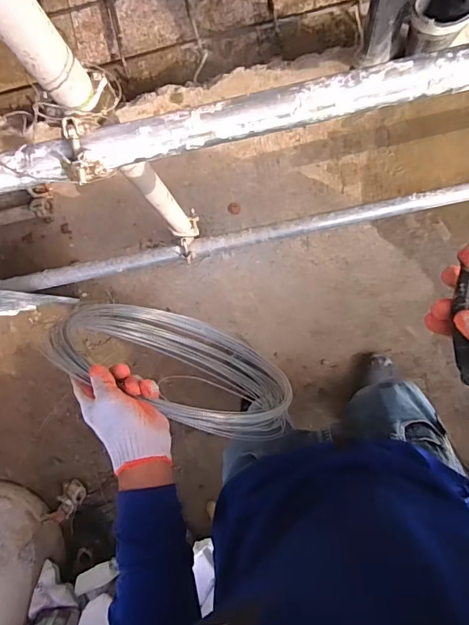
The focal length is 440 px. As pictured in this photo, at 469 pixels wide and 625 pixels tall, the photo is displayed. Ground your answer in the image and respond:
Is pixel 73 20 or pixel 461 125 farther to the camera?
pixel 73 20

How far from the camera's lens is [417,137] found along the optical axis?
1.498 metres

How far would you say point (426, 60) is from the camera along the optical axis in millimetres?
488

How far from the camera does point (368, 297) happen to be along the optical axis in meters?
1.490

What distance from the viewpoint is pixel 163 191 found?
93.9 centimetres

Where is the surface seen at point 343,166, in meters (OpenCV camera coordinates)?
(0.371, -0.496, 1.507)

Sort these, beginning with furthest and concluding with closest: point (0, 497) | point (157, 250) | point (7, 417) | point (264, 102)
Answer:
point (7, 417), point (0, 497), point (157, 250), point (264, 102)

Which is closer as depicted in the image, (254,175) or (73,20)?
(254,175)

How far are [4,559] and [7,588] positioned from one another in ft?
0.241

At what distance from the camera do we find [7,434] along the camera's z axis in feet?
5.300

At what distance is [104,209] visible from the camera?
5.149ft

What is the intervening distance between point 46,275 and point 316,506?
112.9 cm

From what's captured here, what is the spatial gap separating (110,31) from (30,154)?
1.572 m

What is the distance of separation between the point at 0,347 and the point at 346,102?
1532 mm

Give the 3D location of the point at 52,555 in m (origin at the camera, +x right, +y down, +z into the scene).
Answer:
(-0.595, 0.796, 1.453)

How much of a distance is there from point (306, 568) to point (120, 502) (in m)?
0.222

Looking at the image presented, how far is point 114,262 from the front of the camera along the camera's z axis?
50.42 inches

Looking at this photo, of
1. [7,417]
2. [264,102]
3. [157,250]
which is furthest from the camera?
[7,417]

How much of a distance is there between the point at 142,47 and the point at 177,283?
98.4 centimetres

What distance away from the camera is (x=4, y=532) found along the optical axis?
4.307 feet

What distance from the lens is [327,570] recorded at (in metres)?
0.305

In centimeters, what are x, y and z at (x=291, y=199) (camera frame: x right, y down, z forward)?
(19.4, -39.0, 152.3)
